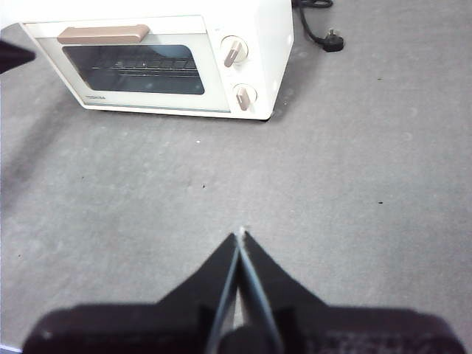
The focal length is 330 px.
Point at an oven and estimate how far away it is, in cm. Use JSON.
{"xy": [220, 82], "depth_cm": 48.6}
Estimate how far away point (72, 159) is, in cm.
58.9
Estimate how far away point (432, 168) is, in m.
0.450
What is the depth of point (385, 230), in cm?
41.3
